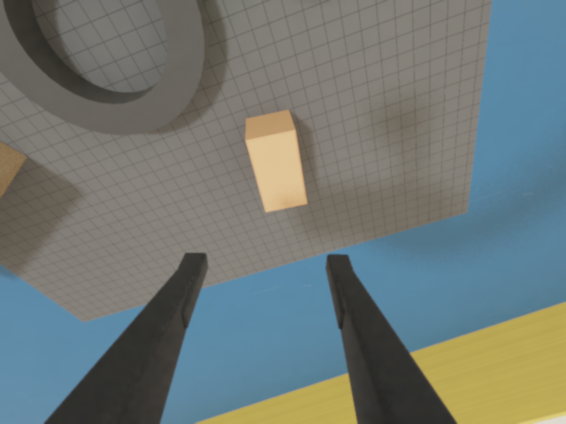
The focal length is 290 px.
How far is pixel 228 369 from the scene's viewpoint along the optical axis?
0.447 meters

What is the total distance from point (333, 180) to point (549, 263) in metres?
0.315

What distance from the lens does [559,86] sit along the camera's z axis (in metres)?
0.220

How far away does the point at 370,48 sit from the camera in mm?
191

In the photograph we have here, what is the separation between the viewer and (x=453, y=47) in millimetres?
196

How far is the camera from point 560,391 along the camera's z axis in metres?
0.362

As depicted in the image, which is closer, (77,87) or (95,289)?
(77,87)

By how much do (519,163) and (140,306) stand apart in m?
0.409

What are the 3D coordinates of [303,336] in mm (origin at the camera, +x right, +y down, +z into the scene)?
(29, 174, 408)

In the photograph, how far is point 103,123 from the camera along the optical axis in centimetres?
18.1

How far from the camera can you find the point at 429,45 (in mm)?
194

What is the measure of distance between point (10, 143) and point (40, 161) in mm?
20

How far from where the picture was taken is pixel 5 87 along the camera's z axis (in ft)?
0.608

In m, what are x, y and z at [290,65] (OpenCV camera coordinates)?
(0.005, -0.097, 0.193)

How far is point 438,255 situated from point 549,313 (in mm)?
246

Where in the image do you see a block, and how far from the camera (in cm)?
(276, 160), 19.1 cm

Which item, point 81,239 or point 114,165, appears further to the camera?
point 81,239

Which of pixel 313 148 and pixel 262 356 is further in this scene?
pixel 262 356
